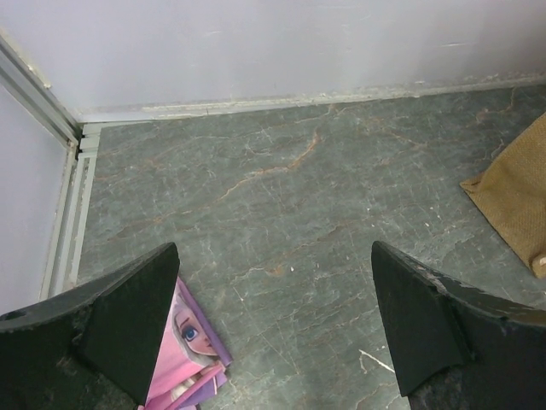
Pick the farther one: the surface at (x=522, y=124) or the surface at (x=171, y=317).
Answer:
The surface at (x=522, y=124)
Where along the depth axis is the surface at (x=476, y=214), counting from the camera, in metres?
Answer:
0.447 m
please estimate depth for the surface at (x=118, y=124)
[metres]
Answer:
0.538 m
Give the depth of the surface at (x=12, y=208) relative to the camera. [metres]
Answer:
0.410 m
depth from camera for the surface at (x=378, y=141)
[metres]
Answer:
0.504 m
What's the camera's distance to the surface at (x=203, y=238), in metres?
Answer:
0.445 m
